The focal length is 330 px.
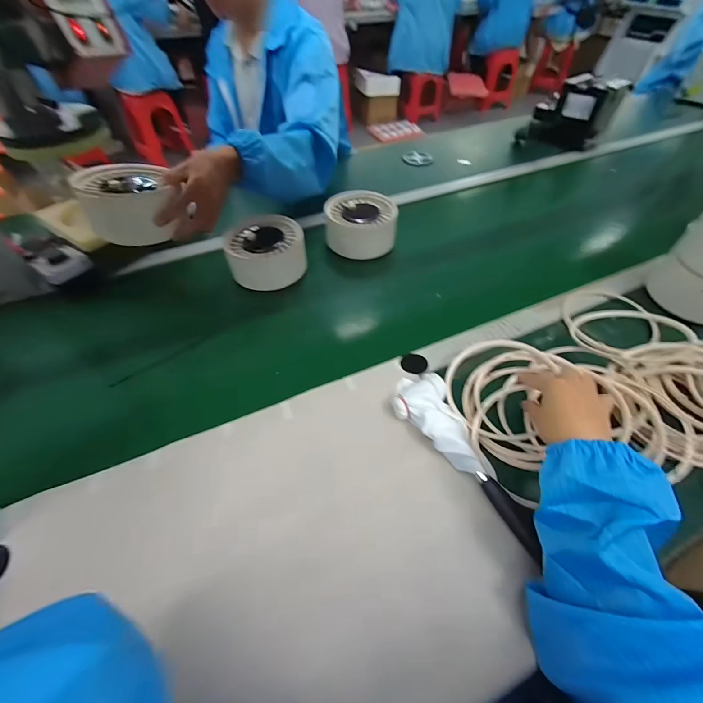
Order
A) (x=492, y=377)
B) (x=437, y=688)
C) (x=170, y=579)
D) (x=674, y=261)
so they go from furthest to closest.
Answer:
(x=674, y=261) → (x=492, y=377) → (x=170, y=579) → (x=437, y=688)

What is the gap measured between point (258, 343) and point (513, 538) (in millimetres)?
569

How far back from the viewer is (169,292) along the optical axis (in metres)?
0.76

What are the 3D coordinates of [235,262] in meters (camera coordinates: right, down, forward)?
(-0.203, -0.154, 0.569)

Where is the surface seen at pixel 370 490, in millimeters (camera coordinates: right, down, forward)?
(23, 168, 394)

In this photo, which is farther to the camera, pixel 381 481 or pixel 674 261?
pixel 674 261

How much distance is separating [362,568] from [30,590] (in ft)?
1.07

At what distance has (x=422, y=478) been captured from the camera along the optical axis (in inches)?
15.24

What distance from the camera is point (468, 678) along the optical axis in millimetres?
281

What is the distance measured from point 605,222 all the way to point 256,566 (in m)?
1.96

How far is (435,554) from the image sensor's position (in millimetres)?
344

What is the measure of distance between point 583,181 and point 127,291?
1.49 metres

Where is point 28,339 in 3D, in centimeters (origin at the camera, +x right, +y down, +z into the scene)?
(-49.8, -1.8, 50.2)

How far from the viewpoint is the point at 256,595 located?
0.34 metres

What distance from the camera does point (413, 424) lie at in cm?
42.0

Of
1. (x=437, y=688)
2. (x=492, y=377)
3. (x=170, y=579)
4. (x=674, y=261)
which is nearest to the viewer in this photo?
(x=437, y=688)

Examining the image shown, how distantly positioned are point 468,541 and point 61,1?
0.87 meters

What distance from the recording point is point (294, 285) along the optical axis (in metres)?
0.70

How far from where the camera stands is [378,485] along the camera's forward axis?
395 millimetres

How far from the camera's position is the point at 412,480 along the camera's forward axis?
390 millimetres

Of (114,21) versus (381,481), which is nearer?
(381,481)

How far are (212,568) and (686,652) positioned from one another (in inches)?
15.49

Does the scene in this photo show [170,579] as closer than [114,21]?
Yes
